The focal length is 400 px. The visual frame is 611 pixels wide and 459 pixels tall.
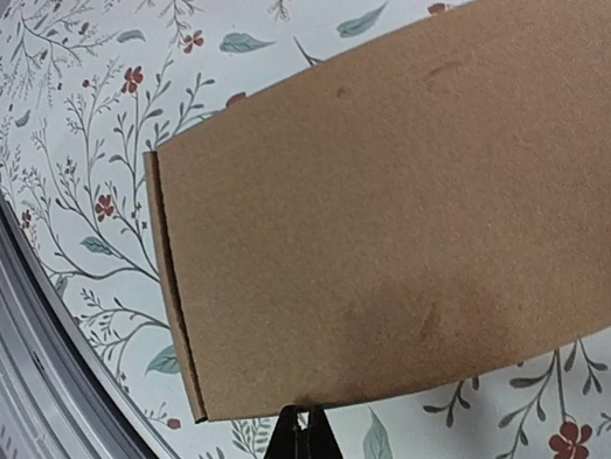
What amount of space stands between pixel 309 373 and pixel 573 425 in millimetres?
103

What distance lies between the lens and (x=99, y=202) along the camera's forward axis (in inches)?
8.03

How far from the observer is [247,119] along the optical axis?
109mm

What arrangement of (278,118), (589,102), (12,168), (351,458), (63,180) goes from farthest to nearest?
(12,168) → (63,180) → (351,458) → (278,118) → (589,102)

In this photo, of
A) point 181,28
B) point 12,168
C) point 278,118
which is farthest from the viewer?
point 12,168

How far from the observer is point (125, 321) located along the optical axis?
0.185 metres

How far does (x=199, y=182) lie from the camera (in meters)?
0.112

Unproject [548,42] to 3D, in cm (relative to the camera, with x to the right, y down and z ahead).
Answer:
(6.2, -4.7, 8.1)

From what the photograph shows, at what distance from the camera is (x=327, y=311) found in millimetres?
92

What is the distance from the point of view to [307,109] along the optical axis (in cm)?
10.2

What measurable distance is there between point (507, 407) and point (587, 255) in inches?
2.93

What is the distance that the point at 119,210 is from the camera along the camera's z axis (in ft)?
0.645

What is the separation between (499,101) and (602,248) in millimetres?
42

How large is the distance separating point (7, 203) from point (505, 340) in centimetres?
32.8

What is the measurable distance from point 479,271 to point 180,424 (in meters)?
0.153

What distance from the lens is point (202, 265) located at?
4.21 inches

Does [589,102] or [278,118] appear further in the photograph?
[278,118]

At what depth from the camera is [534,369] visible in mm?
118

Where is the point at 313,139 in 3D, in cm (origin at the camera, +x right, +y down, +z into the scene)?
(0.2, -2.3, 10.0)

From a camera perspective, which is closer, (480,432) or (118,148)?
(480,432)

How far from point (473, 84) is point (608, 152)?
0.121 ft

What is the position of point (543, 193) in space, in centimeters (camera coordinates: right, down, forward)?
(5.3, -0.8, 7.8)

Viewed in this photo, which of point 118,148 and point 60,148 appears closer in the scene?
point 118,148
